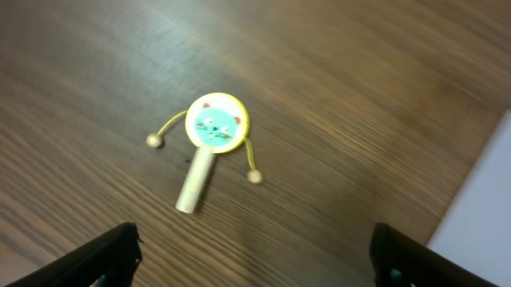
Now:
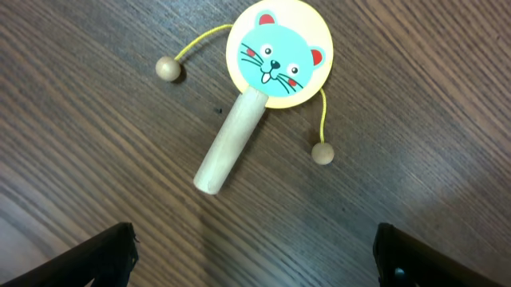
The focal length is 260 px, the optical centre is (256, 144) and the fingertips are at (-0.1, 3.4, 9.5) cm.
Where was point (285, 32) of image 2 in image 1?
[217, 110]
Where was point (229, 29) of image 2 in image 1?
[186, 113]
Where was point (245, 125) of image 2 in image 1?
[203, 165]
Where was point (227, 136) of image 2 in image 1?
[193, 173]
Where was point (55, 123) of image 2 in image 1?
[81, 186]
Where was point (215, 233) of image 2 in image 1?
[196, 248]
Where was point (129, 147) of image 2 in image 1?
[132, 194]
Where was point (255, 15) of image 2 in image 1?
[200, 104]
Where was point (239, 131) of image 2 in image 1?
[200, 170]
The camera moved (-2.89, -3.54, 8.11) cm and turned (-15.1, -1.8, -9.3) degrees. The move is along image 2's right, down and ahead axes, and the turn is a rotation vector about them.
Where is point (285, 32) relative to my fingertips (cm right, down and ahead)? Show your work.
In image 1: (217, 110)
Lens distortion: small
With the camera's turn undone = (217, 110) rotated by (15.1, 1.8, 9.3) degrees = (235, 31)
Parallax in x = 235 − 285 = -50 px
Pixels from centre = 235 − 256 = -21 px
Depth = (focal length × move right − pixels from centre × move ahead) / parallax = (260 × (-2.89) − (-21) × 8.11) / (-50) = (-751.4 − (-170.31)) / (-50) = -581.09 / (-50) = 11.6 cm
Right of the camera = (x − centre x) × depth / focal length = (285 − 256) × 11.6 / 260 = 1.3 cm
Down from the camera = (y − centre y) × depth / focal length = (32 − 144) × 11.6 / 260 = -5.0 cm
Offset = (right, down, depth) − fingertips = (1.3, -5.0, 11.6) − (-0.1, 3.4, 9.5) = (1.4, -8.4, 2.1) cm
Between the fingers? no
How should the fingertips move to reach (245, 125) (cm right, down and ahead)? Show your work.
In image 1: (203, 165)
Lens distortion: small
With the camera's turn undone = (203, 165) rotated by (15.1, 1.8, 9.3) degrees = (214, 88)
Parallax in y = 88 − 125 = -37 px
Pixels from centre = 88 − 144 = -56 px
Depth = (focal length × move down − pixels from centre × move ahead) / parallax = (260 × (-3.54) − (-56) × 8.11) / (-37) = (-920.4 − (-454.16)) / (-37) = -466.24 / (-37) = 12.6 cm
Right of the camera = (x − centre x) × depth / focal length = (245 − 256) × 12.6 / 260 = -0.5 cm
Down from the camera = (y − centre y) × depth / focal length = (125 − 144) × 12.6 / 260 = -0.9 cm
Offset = (right, down, depth) − fingertips = (-0.5, -0.9, 12.6) − (-0.1, 3.4, 9.5) = (-0.4, -4.3, 3.1) cm
Between the fingers? no
